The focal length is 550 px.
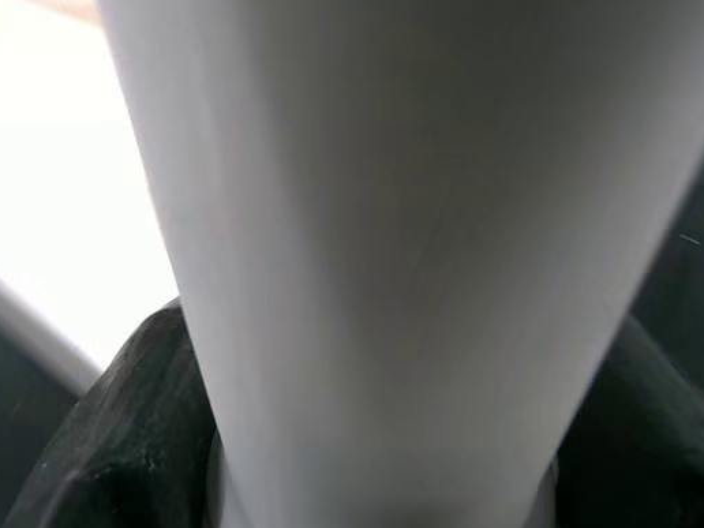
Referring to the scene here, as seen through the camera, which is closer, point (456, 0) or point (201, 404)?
point (456, 0)

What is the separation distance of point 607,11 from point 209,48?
0.033 m

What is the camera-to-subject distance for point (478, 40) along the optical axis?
44 mm

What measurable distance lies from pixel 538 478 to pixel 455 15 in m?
0.048

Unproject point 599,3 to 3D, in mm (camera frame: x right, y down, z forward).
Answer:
(19, -20, 43)

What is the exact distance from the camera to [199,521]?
65mm

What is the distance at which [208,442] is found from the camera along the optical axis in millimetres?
65

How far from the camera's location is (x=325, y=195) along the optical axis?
52mm

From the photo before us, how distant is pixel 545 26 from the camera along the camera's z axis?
4.4cm

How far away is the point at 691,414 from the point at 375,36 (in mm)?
51

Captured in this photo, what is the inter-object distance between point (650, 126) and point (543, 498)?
0.134 feet

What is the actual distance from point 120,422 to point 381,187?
36 mm

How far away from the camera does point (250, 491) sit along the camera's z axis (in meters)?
0.062

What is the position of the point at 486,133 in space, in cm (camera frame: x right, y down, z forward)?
(1.1, -1.1, 4.7)

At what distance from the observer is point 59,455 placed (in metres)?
0.055

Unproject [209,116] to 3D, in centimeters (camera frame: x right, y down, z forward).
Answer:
(-1.4, -1.4, 5.2)

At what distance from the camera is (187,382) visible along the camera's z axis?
62mm

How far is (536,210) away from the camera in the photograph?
2.05 inches
